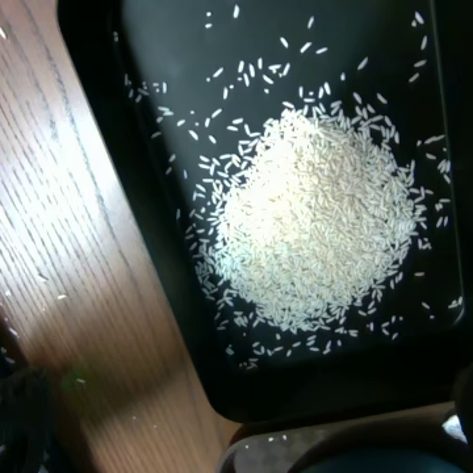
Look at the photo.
**Relative to the gripper, how far over to the left or right is the black tray near [381, 373] (cm)?**
right by 8.9 centimeters

**Estimate how much forward motion is left before the fingertips draw level with the black tray near [381, 373]. In cm, please.**
14.7 centimeters

